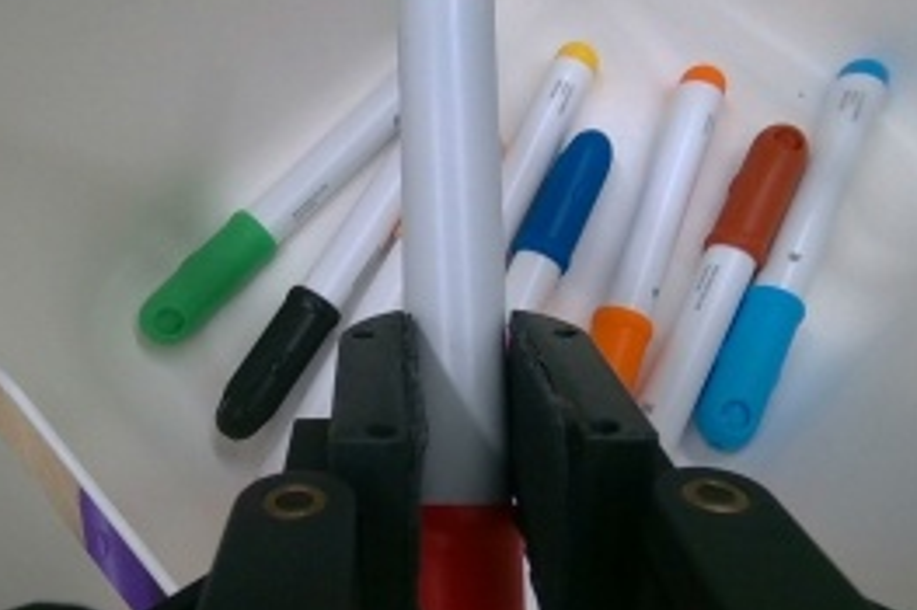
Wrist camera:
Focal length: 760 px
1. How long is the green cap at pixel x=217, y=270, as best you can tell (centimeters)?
4.6
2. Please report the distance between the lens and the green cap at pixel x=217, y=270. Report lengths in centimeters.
22.7
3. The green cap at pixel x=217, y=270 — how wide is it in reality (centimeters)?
1.6
